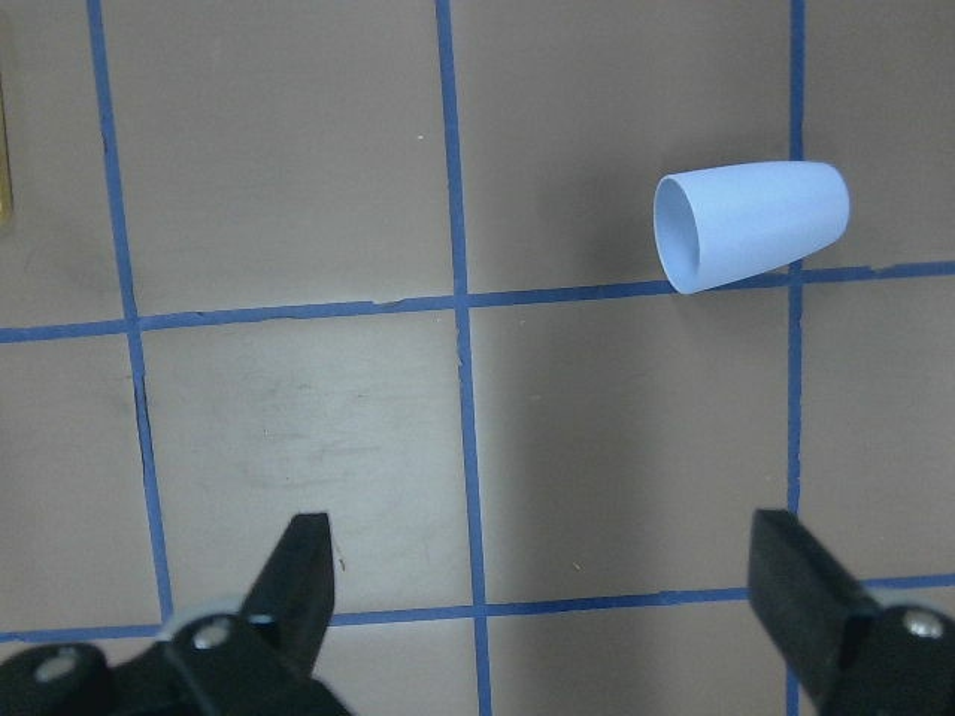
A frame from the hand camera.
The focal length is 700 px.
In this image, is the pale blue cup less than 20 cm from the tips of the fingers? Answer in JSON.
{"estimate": false}
